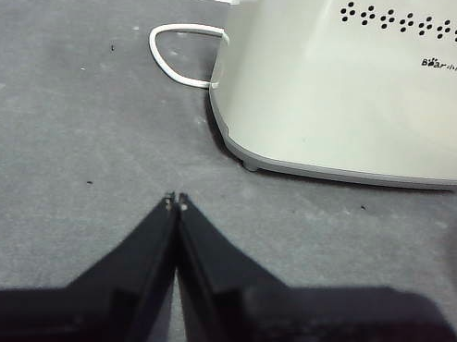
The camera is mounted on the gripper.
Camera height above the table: 21.0 cm.
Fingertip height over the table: 11.8 cm.
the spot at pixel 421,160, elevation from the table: 4.5 cm.
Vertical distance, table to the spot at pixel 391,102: 9.1 cm.
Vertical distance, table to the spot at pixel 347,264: 0.0 cm.
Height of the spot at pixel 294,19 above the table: 13.4 cm.
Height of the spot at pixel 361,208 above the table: 0.0 cm.
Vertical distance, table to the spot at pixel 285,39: 11.9 cm.
